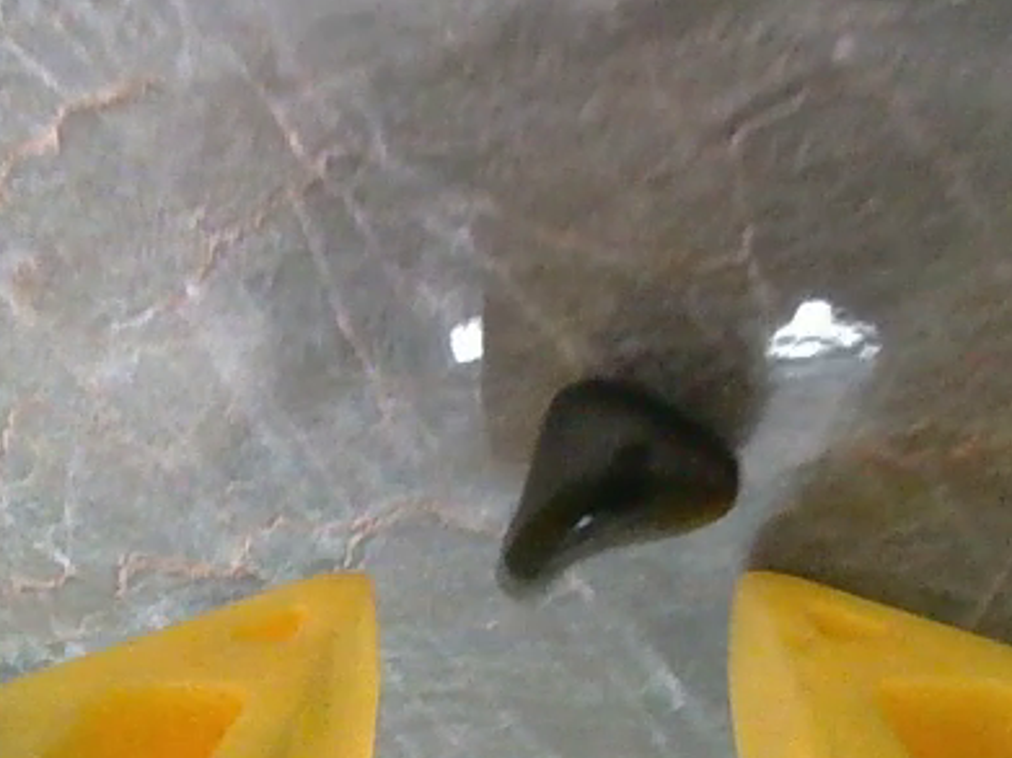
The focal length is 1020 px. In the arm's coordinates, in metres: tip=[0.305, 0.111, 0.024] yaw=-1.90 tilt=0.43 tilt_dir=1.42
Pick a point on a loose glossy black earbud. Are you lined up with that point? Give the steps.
Loose glossy black earbud: pixel (614, 469)
Going straight down, the gripper lands at: (586, 562)
Offset right in the image: about 0.005 m
Offset up in the image: about 0.021 m
Image right, in the arm's axes = (cos(yaw), sin(yaw)) = (cos(-1.90), sin(-1.90)) = (-0.323, -0.946)
Image up, in the arm's axes = (-sin(yaw), cos(yaw)) = (0.946, -0.323)
Move = offset right * image right + offset up * image up = 0.005 * (-0.323, -0.946) + 0.021 * (0.946, -0.323) = (0.018, -0.012) m
Goal = tip + move = (0.305, 0.111) + (0.018, -0.012) = (0.323, 0.099) m
Length of the move = sqrt(0.018^2 + (-0.012)^2) = 0.022 m
Lined up (within 0.02 m)? 0.022 >= 0.02, so no
